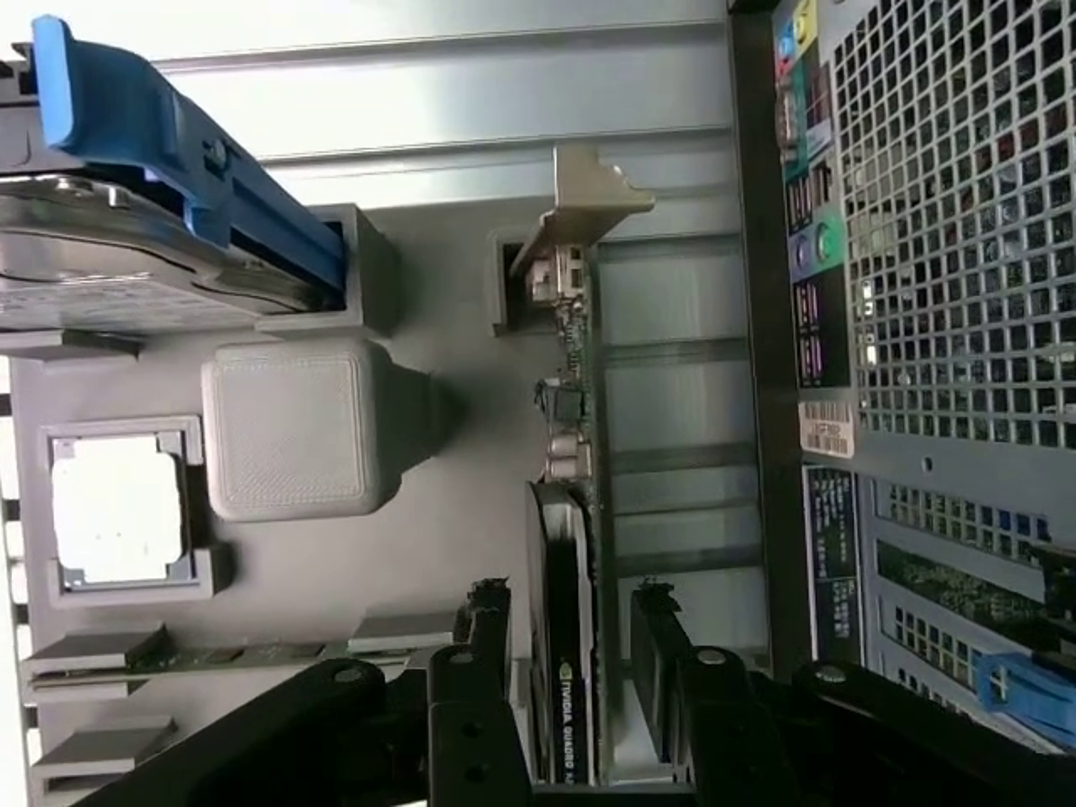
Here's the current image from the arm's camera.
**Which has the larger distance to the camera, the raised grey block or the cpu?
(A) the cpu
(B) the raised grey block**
(A)

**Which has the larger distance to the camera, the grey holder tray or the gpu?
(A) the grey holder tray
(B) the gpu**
(A)

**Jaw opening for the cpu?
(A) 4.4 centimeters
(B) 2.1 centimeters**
(A)

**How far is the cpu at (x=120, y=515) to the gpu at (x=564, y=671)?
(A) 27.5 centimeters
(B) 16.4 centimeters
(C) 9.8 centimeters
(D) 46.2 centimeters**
(B)

